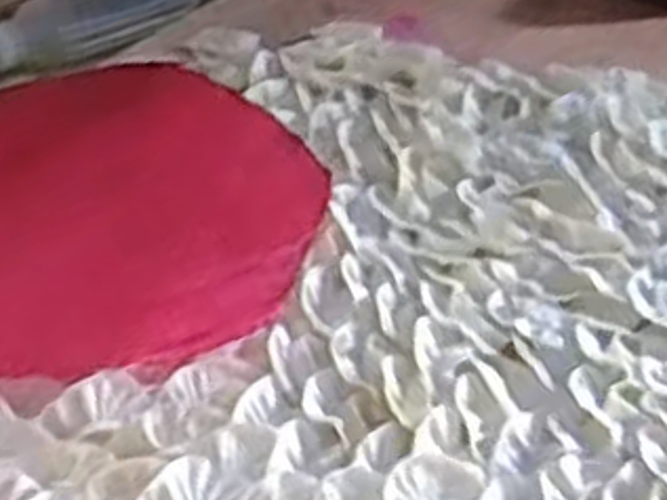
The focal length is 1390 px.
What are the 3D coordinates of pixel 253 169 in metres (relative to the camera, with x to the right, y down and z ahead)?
(-0.054, -0.054, 0.926)

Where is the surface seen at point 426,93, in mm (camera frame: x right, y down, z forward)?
(70, -119, 1056)

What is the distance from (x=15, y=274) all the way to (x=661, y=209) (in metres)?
0.444

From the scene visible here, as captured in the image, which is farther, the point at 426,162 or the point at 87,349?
the point at 426,162

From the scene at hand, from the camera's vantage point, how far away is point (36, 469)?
702 mm

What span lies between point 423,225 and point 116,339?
0.251 metres

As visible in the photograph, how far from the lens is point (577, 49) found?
1111mm

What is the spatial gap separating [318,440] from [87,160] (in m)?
0.270

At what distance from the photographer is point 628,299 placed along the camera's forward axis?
88.7 centimetres

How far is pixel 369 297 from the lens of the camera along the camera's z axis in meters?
0.852

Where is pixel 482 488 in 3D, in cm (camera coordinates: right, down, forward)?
(7.7, 12.4, 74.1)

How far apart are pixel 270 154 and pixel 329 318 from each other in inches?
6.62

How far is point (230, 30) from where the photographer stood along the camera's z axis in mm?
1106

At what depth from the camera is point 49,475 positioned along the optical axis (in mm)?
702

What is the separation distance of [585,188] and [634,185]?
0.039 metres

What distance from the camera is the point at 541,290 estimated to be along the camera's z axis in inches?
34.86

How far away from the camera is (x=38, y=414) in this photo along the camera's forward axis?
28.46 inches

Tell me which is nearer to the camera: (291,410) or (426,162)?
(291,410)

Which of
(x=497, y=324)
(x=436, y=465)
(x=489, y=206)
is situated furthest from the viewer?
(x=489, y=206)

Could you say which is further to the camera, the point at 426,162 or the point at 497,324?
the point at 426,162

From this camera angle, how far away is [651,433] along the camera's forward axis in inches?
30.92

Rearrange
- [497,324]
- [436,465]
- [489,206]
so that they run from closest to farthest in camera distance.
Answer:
1. [436,465]
2. [497,324]
3. [489,206]

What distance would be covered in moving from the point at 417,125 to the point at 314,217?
0.521 ft
